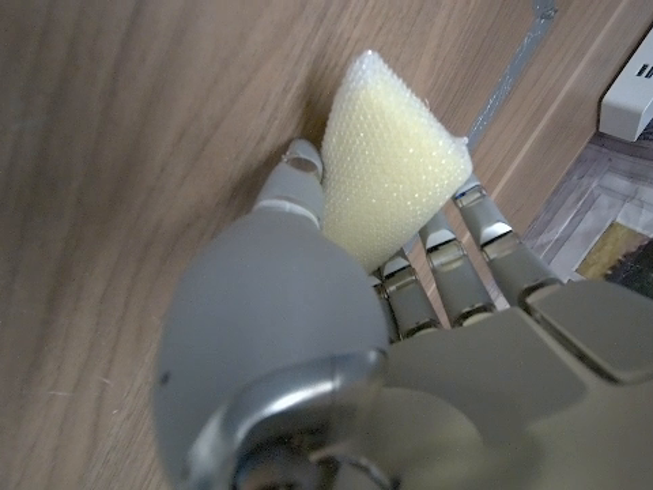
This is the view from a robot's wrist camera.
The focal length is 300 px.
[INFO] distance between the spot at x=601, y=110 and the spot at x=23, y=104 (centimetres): 51.6
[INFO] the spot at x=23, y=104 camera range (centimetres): 9.6
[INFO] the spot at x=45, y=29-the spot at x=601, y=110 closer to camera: spot at x=45, y=29
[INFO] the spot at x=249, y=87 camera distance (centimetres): 12.3
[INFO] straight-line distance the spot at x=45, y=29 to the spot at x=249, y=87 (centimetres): 5.5
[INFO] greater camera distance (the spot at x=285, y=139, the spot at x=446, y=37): spot at x=446, y=37
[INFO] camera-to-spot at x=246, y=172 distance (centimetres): 13.9
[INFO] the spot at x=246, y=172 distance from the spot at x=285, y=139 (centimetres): 2.2
